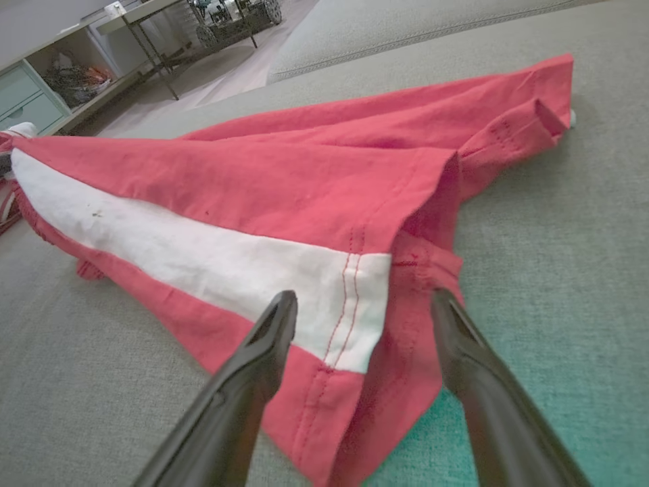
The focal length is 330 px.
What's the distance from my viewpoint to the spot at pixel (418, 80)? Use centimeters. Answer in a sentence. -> The range from the camera to the spot at pixel (418, 80) is 27.3 centimeters.
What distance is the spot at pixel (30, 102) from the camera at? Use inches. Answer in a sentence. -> In this image, the depth of the spot at pixel (30, 102) is roughly 72.8 inches.
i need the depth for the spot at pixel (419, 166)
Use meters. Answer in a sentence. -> The camera sees the spot at pixel (419, 166) at a depth of 0.135 meters.
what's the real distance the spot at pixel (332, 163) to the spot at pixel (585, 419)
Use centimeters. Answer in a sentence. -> The actual distance between the spot at pixel (332, 163) and the spot at pixel (585, 419) is close to 13.6 centimeters.
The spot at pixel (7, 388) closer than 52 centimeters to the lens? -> yes
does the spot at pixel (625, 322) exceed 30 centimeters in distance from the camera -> no
